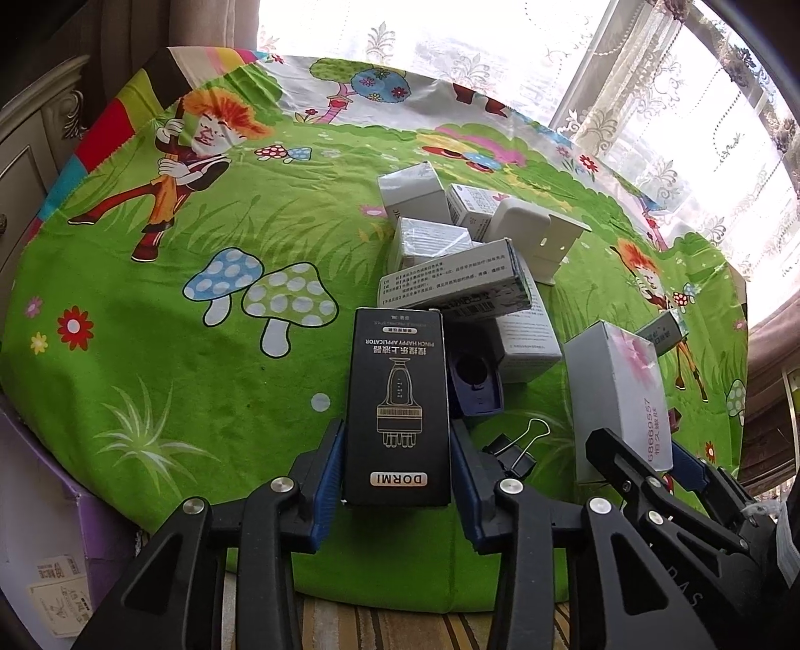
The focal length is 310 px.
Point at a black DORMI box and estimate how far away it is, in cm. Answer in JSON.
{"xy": [398, 418], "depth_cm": 11.2}
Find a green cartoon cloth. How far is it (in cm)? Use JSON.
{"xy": [195, 276], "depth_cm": 16.8}
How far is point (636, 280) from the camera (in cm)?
30.4
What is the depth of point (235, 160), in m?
0.244
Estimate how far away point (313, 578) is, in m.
0.105
